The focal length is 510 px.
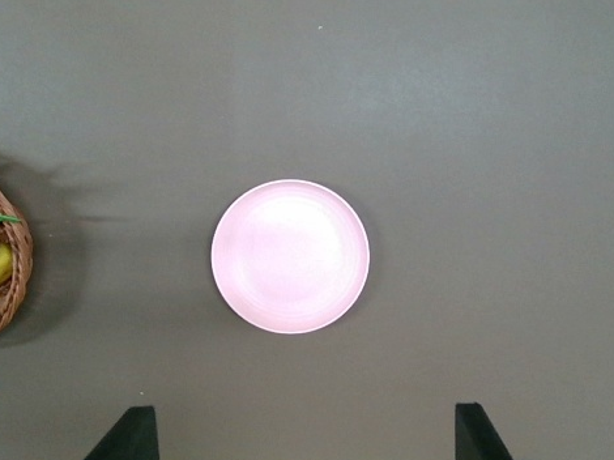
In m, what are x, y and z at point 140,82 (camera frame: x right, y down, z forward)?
(-0.203, -0.180, 0.631)

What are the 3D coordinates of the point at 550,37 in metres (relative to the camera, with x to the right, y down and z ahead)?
(0.307, -0.243, 0.615)

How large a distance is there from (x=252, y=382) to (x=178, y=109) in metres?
0.368

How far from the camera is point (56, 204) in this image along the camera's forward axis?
65.3 centimetres

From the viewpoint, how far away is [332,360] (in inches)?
26.78

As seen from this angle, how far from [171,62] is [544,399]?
668 millimetres

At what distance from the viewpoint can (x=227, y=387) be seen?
0.686m

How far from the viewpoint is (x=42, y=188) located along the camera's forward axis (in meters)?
0.651

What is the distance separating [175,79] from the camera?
24.79 inches

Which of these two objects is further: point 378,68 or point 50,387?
point 50,387

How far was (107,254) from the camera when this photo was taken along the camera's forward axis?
0.662 m

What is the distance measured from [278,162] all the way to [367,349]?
0.901 ft

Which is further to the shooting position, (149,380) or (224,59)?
(149,380)

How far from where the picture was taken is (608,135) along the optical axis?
0.631 meters

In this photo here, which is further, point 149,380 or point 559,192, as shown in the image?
point 149,380

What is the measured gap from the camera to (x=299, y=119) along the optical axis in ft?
2.081

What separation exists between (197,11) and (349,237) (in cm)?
33.2

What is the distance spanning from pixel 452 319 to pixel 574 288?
171 millimetres

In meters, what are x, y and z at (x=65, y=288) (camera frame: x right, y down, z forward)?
(-0.310, 0.075, 0.669)

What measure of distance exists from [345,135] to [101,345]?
1.381 ft

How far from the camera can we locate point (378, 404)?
68.8 centimetres
